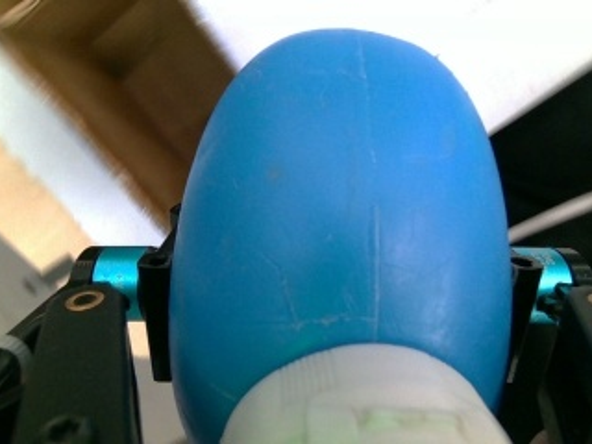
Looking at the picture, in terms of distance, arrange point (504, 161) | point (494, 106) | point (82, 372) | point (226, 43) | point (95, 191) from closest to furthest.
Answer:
point (82, 372) → point (226, 43) → point (95, 191) → point (494, 106) → point (504, 161)

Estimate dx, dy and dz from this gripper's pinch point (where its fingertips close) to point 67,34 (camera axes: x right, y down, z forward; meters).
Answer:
(-0.174, -0.146, 0.175)

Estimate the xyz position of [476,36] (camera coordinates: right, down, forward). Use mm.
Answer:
(176, -182, 395)

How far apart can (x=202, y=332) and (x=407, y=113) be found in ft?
0.175

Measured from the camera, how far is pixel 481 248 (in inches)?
2.81

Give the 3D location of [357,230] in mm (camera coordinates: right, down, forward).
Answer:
(10, 1, 66)

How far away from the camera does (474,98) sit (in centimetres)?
41.5

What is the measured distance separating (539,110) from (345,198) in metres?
0.498

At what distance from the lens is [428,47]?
39.2 centimetres

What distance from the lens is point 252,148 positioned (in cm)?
7.2

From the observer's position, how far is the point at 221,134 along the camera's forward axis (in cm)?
7.8

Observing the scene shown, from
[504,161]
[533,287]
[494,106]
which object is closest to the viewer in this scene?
[533,287]

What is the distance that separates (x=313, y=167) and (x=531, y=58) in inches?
17.49

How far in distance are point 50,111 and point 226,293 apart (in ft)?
1.246

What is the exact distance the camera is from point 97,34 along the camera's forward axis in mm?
339

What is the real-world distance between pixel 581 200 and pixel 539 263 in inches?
20.31

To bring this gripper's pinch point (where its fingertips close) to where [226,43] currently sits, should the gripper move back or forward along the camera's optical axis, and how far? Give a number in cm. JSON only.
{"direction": "forward", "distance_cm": 25.0}

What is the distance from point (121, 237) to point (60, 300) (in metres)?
0.361

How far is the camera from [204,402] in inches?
2.68

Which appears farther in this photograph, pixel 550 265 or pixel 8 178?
pixel 8 178

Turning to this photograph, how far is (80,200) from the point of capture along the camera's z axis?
0.390m

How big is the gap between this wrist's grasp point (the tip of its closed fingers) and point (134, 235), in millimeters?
341

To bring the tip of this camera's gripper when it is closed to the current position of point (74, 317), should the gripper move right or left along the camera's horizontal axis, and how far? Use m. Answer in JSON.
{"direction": "left", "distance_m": 0.044}

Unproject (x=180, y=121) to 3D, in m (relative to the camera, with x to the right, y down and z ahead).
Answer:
(-0.111, -0.097, 0.382)

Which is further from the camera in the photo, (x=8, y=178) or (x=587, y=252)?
(x=587, y=252)

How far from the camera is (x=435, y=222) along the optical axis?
0.068 metres
